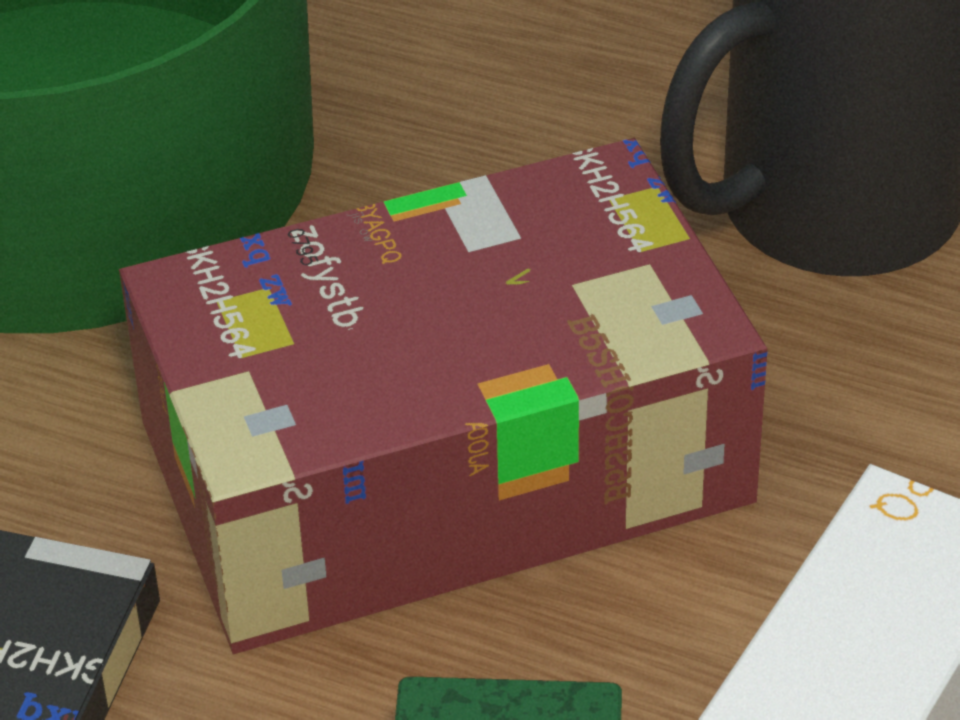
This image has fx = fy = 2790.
Query: How far off is the spot at column 860, row 493 from whoever took this picture?
Result: 55.6 centimeters
Query: Length of the straight line joining the mug seen at column 828, row 130 and the box seen at column 443, row 390?
Result: 15.9 centimeters
Query: Relative to the spot at column 692, row 405, how far back does the spot at column 278, row 211 sit?
Result: 12.0 centimeters
Query: Depth order question: does the box seen at column 443, row 390 come after the spot at column 825, row 567 going away from the camera?
Result: Yes
Query: What's the depth of the mug seen at column 828, row 130 in this frame?
Result: 83.0 centimeters
